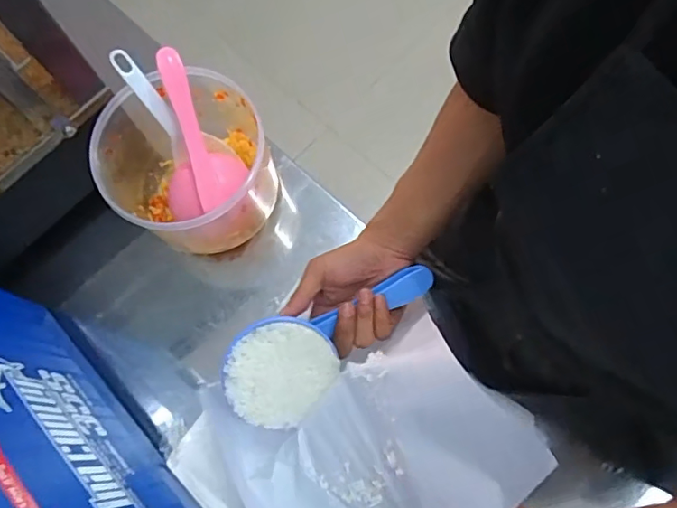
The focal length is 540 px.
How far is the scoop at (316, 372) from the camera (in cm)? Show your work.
Edges: (420, 264), (262, 427)
True span ≈ 19.9 cm
Span in pixels = √((420 - 262)² + (427 - 264)²) = 227 px
Depth = focal length · true span / span in pixels = 540 · 19.9 / 227 = 47.3 cm
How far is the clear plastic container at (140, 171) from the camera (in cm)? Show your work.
Edges: (89, 167), (276, 168)
True span ≈ 20.0 cm
Span in pixels = √((276 - 89)² + (168 - 167)²) = 187 px
Depth = focal length · true span / span in pixels = 540 · 20.0 / 187 = 57.8 cm
